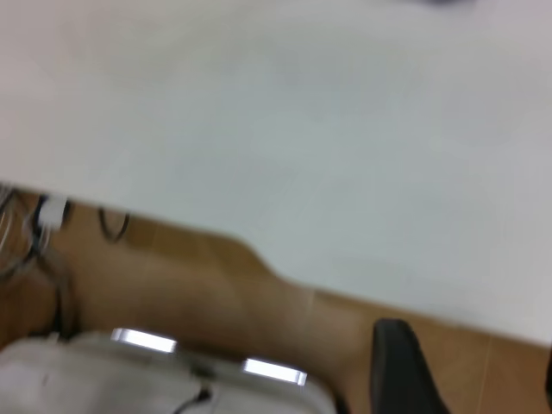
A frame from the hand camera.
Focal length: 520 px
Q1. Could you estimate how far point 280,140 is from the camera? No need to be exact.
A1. about 457 millimeters

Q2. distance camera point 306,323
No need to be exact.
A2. about 824 millimeters

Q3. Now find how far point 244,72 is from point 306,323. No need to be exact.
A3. about 472 millimeters

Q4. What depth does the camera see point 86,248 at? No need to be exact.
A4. about 898 millimeters

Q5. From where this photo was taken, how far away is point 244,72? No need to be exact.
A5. about 468 millimeters

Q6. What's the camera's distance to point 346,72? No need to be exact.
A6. about 456 millimeters

